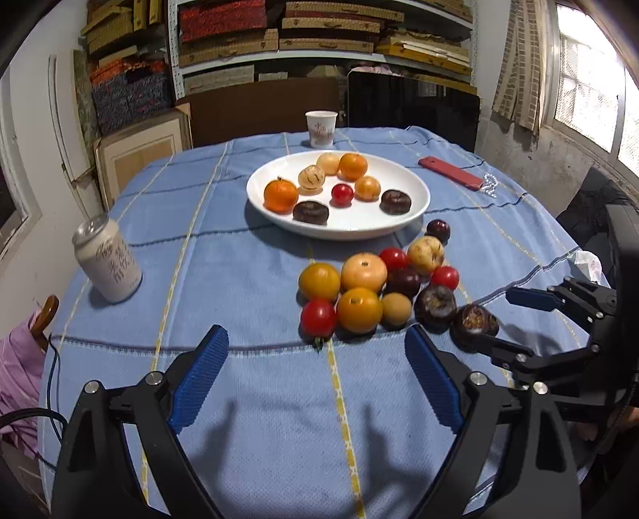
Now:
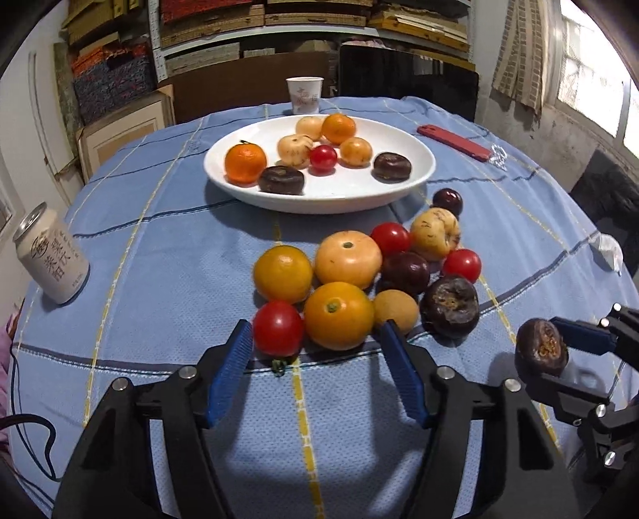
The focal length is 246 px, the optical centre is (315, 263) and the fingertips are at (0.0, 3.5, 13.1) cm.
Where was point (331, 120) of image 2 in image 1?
[347, 159]
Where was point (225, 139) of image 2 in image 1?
[260, 172]
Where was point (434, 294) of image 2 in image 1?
[423, 297]
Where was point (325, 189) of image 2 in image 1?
[345, 220]
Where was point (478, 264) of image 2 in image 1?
[457, 277]
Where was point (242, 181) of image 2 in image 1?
[279, 211]
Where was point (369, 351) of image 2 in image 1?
[379, 334]
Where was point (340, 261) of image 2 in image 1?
[360, 275]
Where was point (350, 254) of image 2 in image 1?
[366, 270]
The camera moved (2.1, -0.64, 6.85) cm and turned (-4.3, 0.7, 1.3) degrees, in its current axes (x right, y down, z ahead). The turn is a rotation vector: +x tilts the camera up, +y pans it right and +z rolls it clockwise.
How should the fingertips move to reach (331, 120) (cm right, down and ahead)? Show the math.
Match in image 1: (347, 159)
Lens distortion: too large to triangulate
Depth: about 28.1 cm
Right of the camera: about 2.0 cm
Down from the camera: about -18.6 cm
Offset = (right, down, depth) - fingertips = (2.0, -18.6, 28.1) - (0.0, 3.5, 13.1) = (2.0, -22.1, 15.0) cm
Between the fingers? no
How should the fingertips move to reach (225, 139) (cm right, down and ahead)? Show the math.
Match in image 1: (260, 172)
Lens distortion: too large to triangulate
Depth: about 26.7 cm
Right of the camera: about -11.3 cm
Down from the camera: about -15.5 cm
Offset = (right, down, depth) - fingertips = (-11.3, -15.5, 26.7) - (0.0, 3.5, 13.1) = (-11.3, -19.0, 13.6) cm
Between the fingers? no
